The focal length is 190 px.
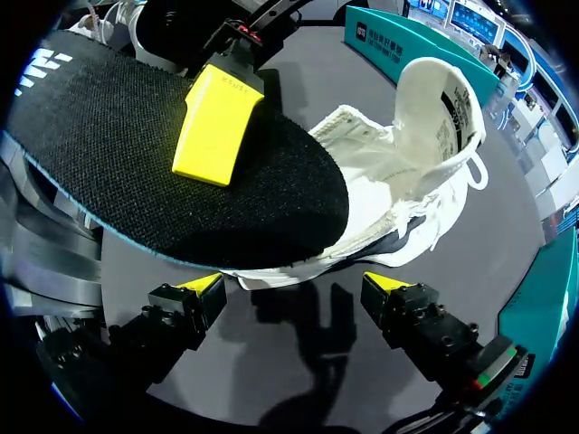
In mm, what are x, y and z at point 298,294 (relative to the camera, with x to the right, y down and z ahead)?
(5, 84, 174)

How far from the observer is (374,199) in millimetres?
187

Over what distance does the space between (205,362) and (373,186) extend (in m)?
0.266

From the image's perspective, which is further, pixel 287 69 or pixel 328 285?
pixel 287 69

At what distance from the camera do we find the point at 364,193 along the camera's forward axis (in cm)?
18.7

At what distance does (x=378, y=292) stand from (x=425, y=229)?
0.100 meters

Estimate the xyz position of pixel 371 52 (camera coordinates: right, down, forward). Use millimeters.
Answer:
(193, -387, 330)

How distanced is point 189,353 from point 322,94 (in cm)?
42.7

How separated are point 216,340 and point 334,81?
1.465 ft

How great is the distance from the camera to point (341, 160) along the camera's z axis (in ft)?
0.486

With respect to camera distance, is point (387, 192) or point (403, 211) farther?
point (387, 192)

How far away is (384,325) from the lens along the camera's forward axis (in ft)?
0.230

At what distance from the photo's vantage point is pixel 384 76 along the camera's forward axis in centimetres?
32.3

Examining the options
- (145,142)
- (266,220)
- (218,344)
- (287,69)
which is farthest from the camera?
(287,69)

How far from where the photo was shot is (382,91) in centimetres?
29.6

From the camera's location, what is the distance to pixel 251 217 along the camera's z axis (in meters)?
0.067

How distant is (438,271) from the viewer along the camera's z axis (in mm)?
168

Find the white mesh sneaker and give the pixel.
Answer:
[398, 200]
